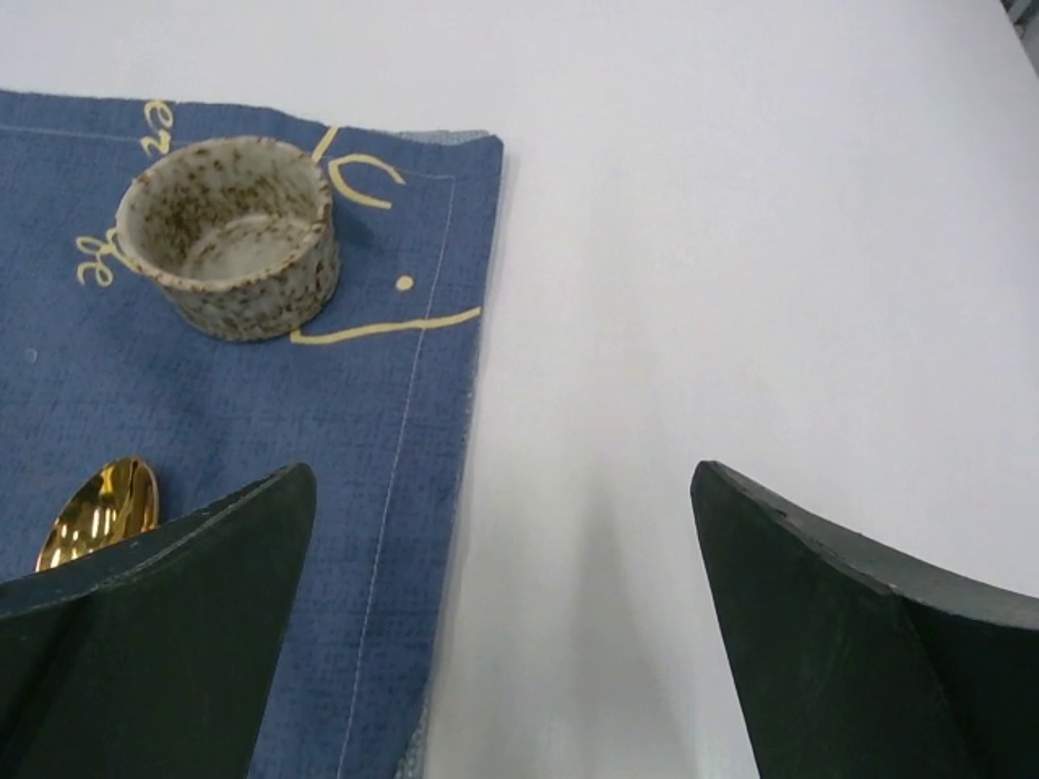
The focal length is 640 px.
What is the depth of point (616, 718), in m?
0.18
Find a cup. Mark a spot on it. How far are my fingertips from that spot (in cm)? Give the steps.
Where the fingertips would meet: pixel (503, 481), depth ≈ 14.9 cm
Cup: pixel (224, 223), depth ≈ 25.6 cm
Ahead = object depth - fingertip depth = 25.6 - 14.9 = 10.7 cm
Right of the fingertips ≈ -11.6 cm
Down from the fingertips ≈ -9.0 cm
Straight-line distance = √(ahead² + right² + down²) = √(10.7² + (-11.6)² + (-9.0)²) = 18.2 cm
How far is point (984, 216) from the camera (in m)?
0.29
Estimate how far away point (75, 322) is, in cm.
23.7
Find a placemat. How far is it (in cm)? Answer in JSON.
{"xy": [362, 396], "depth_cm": 22.7}
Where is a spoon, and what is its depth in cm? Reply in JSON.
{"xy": [114, 507], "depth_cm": 18.4}
